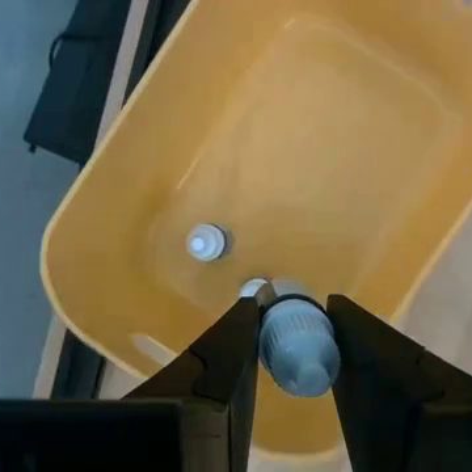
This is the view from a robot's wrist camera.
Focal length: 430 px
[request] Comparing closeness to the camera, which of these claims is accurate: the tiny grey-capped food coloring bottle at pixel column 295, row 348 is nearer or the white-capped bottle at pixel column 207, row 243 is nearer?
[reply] The tiny grey-capped food coloring bottle is nearer.
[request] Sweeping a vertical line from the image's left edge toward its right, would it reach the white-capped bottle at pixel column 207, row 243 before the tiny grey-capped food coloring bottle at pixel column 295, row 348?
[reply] Yes.
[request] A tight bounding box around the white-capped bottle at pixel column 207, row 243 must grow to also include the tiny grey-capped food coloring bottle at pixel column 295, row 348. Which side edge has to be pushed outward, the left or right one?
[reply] Right.
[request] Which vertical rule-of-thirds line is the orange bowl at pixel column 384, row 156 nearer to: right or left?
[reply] Right.
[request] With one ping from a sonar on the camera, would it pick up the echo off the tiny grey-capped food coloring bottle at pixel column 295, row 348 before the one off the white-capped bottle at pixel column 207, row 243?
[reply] Yes.
